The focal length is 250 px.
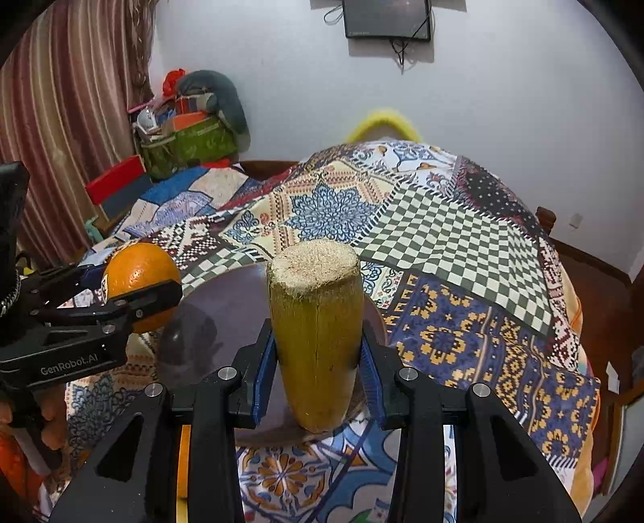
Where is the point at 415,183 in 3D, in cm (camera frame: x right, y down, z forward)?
(16.6, -13.8, 37.2)

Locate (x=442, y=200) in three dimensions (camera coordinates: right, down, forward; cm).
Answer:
(20.2, -10.5, 34.8)

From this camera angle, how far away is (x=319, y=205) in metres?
0.368

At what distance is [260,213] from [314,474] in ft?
1.037

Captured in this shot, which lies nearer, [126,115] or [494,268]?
[494,268]

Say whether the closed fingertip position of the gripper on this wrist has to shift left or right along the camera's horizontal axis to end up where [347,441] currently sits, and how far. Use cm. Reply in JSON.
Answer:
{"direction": "right", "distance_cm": 2.1}

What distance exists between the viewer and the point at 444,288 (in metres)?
0.223

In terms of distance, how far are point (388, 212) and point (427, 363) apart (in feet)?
0.741

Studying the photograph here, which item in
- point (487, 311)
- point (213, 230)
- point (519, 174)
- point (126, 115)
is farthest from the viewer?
point (126, 115)

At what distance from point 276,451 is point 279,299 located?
12.1 centimetres

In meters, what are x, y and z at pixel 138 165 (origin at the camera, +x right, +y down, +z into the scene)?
(-0.751, -0.434, 0.805)

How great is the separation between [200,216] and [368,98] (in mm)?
1116

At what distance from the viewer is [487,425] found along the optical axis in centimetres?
4.8

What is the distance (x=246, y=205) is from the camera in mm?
347

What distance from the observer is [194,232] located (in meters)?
0.319

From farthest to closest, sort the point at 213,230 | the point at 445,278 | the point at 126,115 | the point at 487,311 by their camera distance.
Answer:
the point at 126,115, the point at 213,230, the point at 445,278, the point at 487,311

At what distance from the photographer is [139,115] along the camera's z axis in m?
1.185

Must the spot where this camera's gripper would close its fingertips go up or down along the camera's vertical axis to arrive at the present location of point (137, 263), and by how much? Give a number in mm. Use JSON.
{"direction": "up", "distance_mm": 39}

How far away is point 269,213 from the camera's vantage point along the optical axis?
34.8 centimetres

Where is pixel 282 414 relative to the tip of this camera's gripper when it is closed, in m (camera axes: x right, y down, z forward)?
(-0.022, 0.062, 0.015)

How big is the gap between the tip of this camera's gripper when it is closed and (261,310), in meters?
0.115

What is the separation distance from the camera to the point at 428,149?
1.407 ft

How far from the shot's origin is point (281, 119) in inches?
50.35

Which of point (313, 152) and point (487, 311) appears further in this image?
point (313, 152)

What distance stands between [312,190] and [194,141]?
1.231 meters

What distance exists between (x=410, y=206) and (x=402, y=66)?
39.67 inches

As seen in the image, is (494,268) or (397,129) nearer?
(494,268)
